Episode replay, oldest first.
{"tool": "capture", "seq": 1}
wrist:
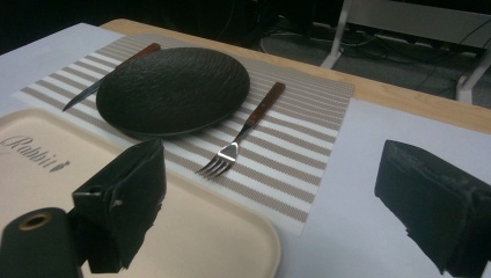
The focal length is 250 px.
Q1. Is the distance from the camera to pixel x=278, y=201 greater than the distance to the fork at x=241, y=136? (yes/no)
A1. no

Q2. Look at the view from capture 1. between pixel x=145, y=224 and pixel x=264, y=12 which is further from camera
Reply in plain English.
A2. Pixel x=264, y=12 is the farther one.

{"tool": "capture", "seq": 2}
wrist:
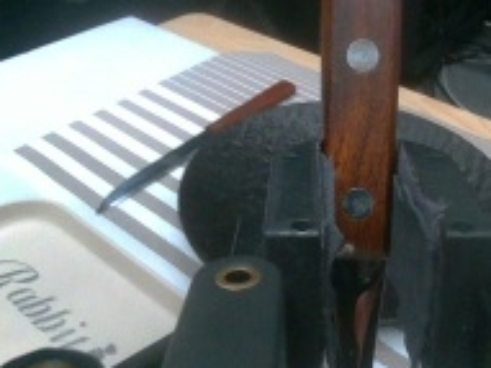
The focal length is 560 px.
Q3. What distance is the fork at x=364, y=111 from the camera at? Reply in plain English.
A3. Somewhere near 8 cm.

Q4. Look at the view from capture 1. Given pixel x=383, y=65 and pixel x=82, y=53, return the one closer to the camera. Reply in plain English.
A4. It looks like pixel x=82, y=53 is nearer.

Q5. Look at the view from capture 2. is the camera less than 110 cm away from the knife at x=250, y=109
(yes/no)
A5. yes

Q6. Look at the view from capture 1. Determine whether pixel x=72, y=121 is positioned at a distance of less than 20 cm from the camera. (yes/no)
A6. no

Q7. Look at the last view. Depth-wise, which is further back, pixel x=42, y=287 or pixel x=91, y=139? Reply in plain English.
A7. My answer is pixel x=91, y=139.

